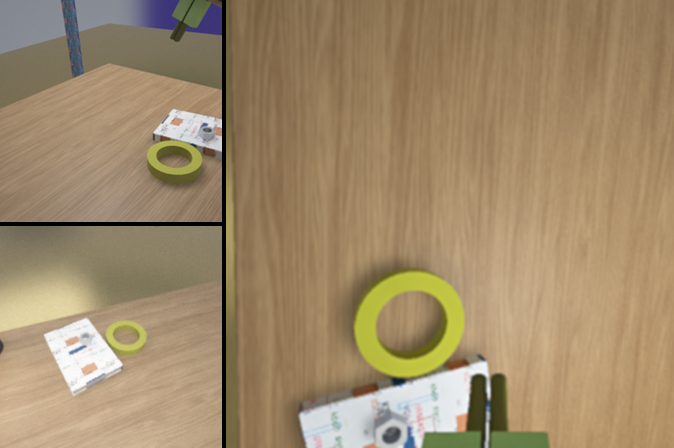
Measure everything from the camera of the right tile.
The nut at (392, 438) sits 0.39 meters from the camera.
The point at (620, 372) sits 0.51 meters from the camera.
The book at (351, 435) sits 0.38 meters from the camera.
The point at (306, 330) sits 0.39 meters from the camera.
